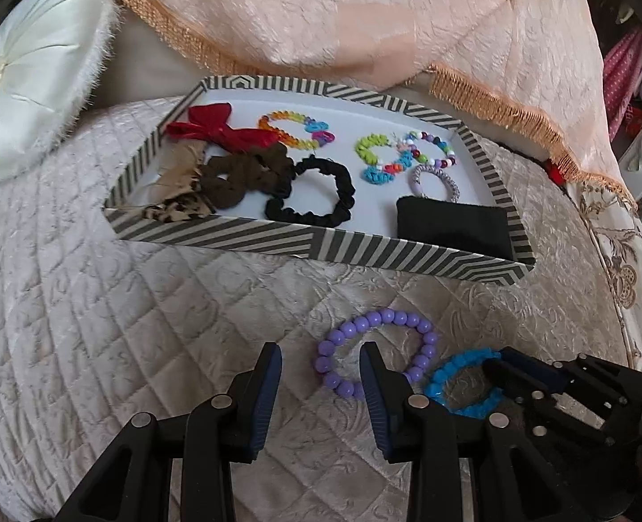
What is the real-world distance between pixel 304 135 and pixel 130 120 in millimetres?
251

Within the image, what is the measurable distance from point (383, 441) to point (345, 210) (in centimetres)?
16.3

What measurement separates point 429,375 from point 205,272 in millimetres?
157

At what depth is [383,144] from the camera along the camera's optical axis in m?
0.273

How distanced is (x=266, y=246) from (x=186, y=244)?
0.058 meters

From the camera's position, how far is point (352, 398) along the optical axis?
13.6cm

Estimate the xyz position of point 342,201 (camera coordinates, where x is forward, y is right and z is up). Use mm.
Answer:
(201, 16, 45)

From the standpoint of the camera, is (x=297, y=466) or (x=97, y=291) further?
(x=97, y=291)

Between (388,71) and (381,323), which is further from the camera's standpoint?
(388,71)

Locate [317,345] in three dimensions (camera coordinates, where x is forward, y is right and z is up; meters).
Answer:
(0.153, -0.002, -0.049)

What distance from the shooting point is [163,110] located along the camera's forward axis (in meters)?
0.289

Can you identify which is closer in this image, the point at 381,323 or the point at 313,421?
the point at 313,421

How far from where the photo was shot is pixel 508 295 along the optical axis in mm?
198

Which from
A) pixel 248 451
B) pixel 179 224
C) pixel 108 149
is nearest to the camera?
pixel 248 451

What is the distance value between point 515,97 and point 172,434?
523mm

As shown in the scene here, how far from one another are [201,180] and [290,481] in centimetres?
19.5

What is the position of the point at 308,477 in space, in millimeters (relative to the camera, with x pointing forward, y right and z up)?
(109, -7, -111)

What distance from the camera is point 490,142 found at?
37.1 centimetres

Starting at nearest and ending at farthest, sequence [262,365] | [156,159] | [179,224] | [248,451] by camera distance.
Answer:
[248,451], [262,365], [179,224], [156,159]

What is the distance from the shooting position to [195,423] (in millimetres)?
62

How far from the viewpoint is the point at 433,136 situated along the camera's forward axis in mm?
297

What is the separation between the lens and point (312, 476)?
0.359 feet

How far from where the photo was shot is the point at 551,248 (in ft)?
0.816
